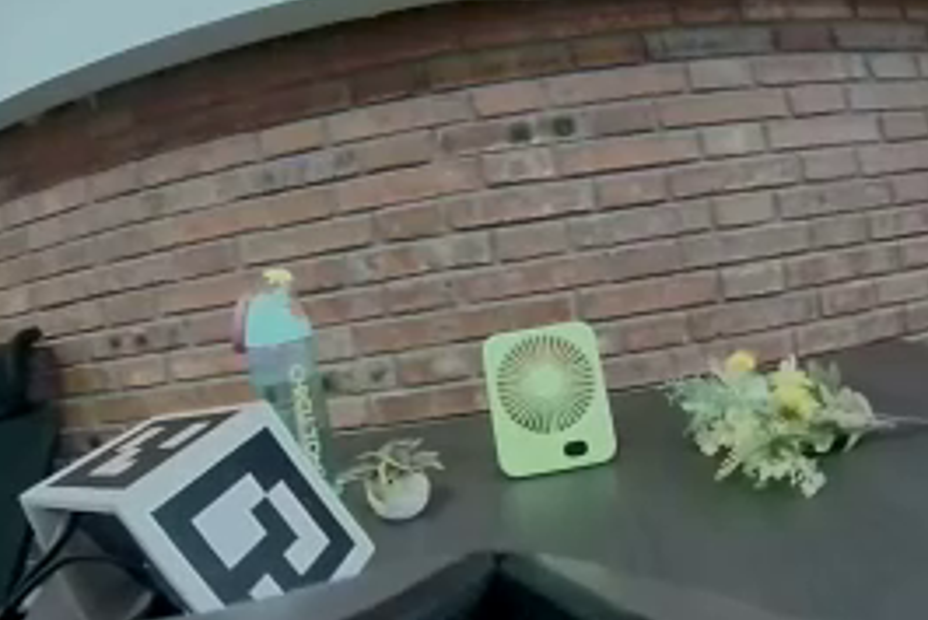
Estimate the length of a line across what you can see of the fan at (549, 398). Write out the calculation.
Actual span: about 12.8 cm
Edges: (493, 408), (603, 390)
Span in pixels = sqrt((603 - 493)^2 + (408 - 390)^2) = 111 px
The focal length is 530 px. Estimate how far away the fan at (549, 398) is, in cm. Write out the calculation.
Depth = focal length * actual span / span in pixels = 530 * 12.8 / 111 = 61.1 cm
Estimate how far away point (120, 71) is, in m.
0.74
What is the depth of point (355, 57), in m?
0.82
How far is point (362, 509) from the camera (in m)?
0.55
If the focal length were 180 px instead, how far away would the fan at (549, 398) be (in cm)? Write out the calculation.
Depth = focal length * actual span / span in pixels = 180 * 12.8 / 111 = 20.8 cm
